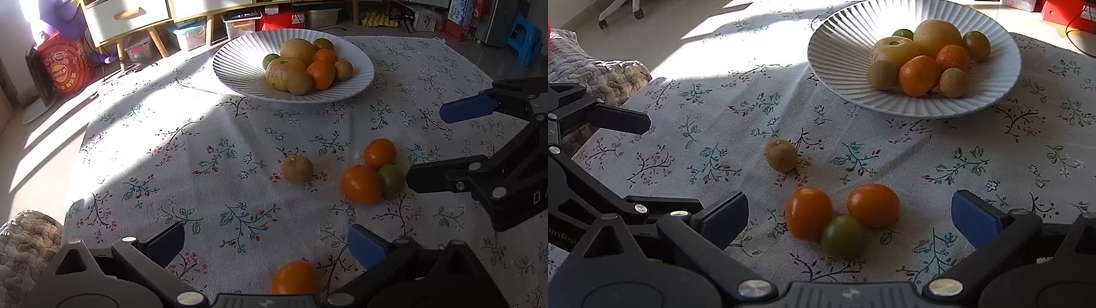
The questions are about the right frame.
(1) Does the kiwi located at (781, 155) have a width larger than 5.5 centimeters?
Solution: No.
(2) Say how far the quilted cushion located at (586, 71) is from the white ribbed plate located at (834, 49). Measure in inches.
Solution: Roughly 14.1 inches.
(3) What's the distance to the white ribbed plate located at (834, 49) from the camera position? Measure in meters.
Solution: Roughly 0.322 meters.
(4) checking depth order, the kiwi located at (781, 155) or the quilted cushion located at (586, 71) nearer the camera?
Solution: The kiwi.
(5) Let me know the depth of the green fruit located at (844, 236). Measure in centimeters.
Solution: Roughly 18.9 centimeters.
